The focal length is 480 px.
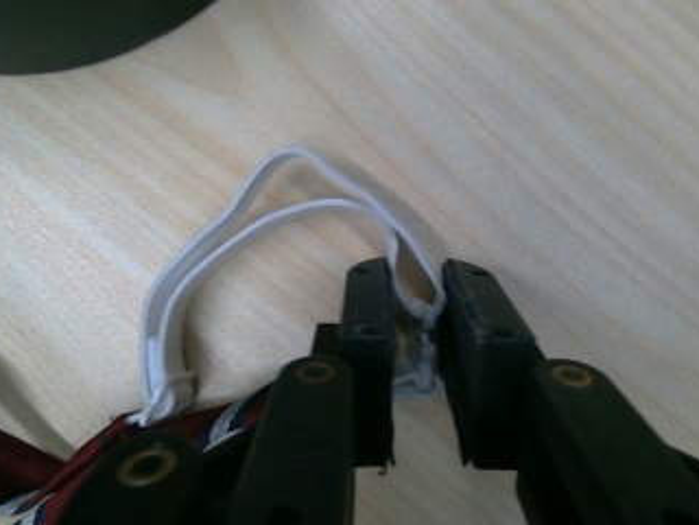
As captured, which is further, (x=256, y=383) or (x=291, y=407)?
(x=256, y=383)

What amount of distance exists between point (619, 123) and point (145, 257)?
11.7 cm

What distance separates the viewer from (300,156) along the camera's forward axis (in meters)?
0.111

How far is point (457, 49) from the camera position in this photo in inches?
4.42

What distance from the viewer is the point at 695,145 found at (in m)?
0.111

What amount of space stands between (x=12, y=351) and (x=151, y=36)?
8.0cm

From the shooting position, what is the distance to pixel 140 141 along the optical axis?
0.374 feet

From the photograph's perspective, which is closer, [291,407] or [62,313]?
[291,407]

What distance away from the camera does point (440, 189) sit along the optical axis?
0.112 m

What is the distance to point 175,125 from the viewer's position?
0.114 metres

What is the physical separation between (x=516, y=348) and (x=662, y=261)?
68 mm

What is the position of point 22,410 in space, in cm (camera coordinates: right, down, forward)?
(-7.7, 3.5, 11.4)

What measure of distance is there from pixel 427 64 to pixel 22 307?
0.366ft

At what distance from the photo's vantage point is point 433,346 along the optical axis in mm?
90

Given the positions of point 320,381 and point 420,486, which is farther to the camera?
point 420,486

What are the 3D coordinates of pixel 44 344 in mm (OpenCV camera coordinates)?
(-72, 19, 114)

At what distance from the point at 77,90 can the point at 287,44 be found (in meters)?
0.051

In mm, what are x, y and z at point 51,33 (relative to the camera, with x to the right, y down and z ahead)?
(-61, -47, 99)

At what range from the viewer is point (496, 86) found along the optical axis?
112mm

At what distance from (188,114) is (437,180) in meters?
0.061

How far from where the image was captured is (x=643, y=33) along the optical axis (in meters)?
0.111
